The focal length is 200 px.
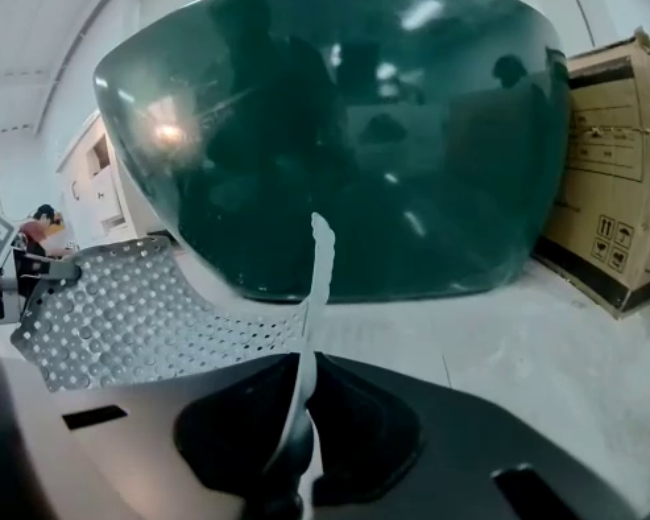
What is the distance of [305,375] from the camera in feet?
0.313

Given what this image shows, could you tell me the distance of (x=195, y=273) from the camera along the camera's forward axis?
61.0cm

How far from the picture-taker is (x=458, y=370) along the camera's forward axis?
229 mm

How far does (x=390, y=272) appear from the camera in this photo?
337 millimetres

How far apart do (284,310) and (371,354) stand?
0.191 meters

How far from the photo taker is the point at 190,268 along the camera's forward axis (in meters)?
0.662

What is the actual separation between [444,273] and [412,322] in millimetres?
104

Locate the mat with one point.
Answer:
(140, 312)

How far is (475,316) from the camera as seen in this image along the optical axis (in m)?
0.305

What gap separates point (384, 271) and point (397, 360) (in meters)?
0.145

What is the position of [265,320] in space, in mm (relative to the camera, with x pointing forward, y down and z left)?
(365, 117, 114)

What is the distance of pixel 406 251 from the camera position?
308 mm

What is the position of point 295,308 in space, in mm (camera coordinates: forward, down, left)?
(394, 98, 58)

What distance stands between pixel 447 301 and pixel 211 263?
0.492m

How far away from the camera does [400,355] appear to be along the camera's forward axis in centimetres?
27.0
